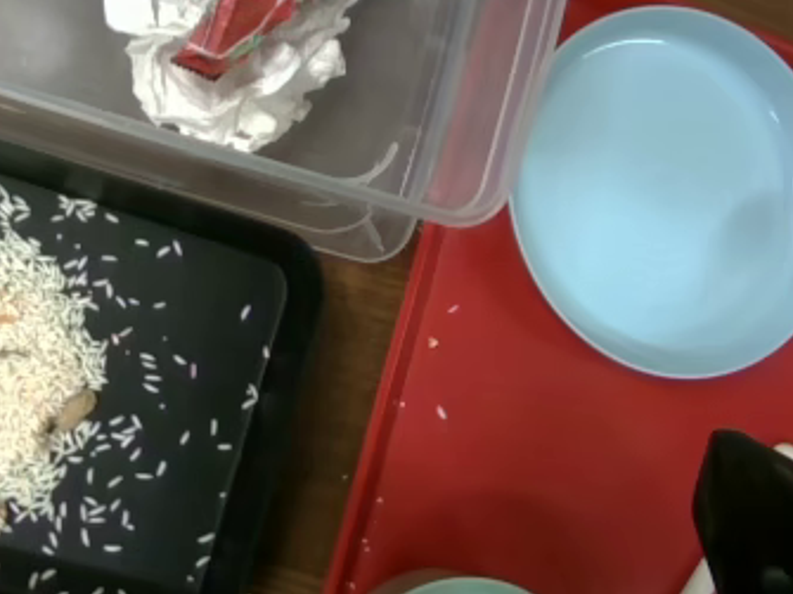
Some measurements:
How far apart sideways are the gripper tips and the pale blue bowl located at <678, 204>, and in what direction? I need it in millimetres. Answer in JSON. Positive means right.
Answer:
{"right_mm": 178}
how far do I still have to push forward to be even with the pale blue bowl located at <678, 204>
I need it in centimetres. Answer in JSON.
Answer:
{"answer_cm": 28.2}
